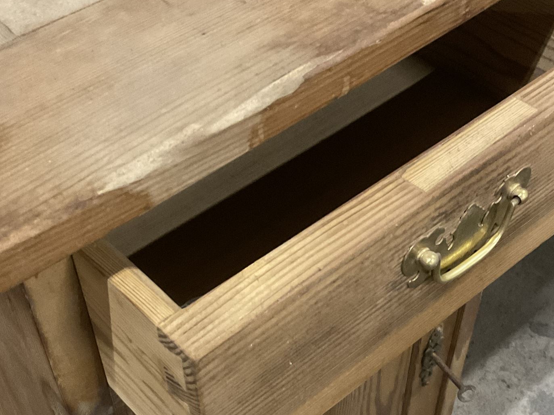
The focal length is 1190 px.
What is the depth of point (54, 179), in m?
0.66
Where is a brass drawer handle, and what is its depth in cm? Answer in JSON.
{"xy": [465, 236], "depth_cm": 76.2}
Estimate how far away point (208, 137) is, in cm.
67.8
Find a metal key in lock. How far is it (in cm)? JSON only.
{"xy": [442, 366], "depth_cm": 108.4}
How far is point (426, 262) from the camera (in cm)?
73.4
